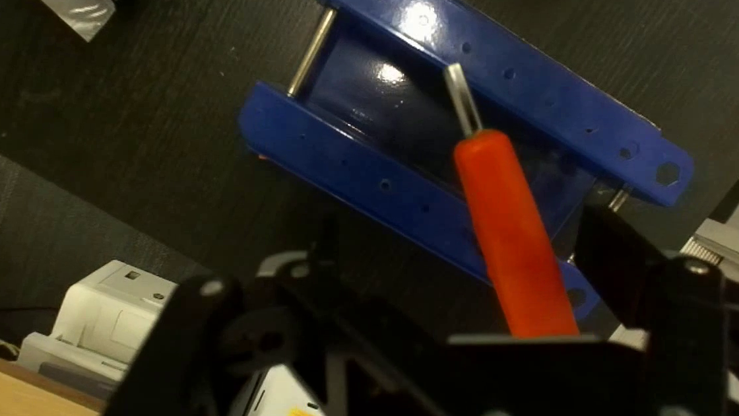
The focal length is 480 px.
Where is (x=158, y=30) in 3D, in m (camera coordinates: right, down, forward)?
(-0.122, -0.103, 0.283)

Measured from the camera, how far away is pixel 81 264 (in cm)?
134.1

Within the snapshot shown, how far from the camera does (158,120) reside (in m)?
0.294

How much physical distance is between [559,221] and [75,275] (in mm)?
1411

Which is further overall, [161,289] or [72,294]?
[161,289]

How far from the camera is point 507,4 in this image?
10.79 inches

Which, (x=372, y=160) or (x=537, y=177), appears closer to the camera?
(x=372, y=160)

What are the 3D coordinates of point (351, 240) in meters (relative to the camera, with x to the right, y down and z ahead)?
(-0.011, 0.020, 0.306)

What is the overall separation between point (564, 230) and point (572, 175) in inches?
1.38

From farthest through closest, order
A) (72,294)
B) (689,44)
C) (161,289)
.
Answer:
(161,289)
(72,294)
(689,44)

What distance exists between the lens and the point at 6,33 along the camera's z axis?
0.937ft

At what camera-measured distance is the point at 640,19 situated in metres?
0.273

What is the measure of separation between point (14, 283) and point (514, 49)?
5.147 feet

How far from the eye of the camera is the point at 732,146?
0.942 ft

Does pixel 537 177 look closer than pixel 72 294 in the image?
Yes

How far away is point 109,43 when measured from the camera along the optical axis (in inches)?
11.22

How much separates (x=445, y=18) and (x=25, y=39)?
0.245m

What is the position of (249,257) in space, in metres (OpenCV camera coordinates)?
(-0.076, 0.031, 0.308)

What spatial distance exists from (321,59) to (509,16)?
0.112 m

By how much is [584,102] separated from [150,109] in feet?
0.796

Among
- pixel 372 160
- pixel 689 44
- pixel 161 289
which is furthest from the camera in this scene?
pixel 161 289

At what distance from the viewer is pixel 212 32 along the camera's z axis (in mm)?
282

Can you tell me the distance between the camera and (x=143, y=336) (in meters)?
1.174
